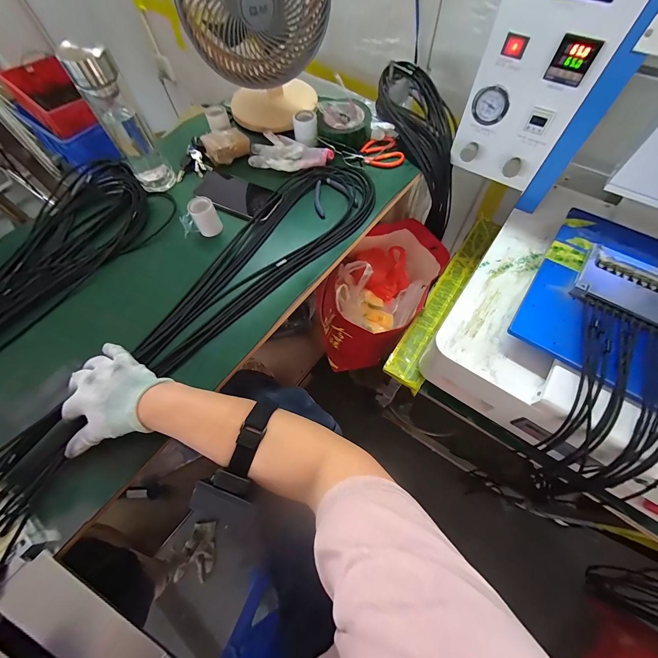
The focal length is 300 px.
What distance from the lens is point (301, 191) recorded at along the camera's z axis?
1.791 feet

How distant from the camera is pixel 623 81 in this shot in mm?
398

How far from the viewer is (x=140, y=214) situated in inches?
20.79

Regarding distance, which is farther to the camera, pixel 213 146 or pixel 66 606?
pixel 213 146

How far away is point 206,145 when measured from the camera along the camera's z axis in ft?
1.880

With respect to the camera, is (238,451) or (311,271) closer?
(238,451)

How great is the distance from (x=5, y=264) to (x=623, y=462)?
0.961 m

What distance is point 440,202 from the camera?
66.9cm

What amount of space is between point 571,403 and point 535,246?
0.317 meters

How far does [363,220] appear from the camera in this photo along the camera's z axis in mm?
513

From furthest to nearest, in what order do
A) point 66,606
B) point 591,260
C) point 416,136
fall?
1. point 416,136
2. point 591,260
3. point 66,606

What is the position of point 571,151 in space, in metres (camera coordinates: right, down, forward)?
(0.392, -0.288, 0.481)

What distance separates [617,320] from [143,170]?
2.728 feet

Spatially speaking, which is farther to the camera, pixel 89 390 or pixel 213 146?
pixel 213 146

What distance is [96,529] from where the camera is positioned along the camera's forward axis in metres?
0.673

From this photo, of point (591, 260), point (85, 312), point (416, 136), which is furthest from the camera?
point (416, 136)

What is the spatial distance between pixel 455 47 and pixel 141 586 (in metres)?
1.326

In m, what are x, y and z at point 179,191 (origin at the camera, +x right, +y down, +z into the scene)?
(-0.289, -0.264, 0.573)

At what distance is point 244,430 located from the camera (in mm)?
316

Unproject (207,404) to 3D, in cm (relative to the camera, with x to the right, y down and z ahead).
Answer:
(-13.0, 8.0, 31.8)

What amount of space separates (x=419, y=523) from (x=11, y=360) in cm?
60.9

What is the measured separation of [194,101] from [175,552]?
191.4 centimetres

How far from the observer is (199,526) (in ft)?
3.248
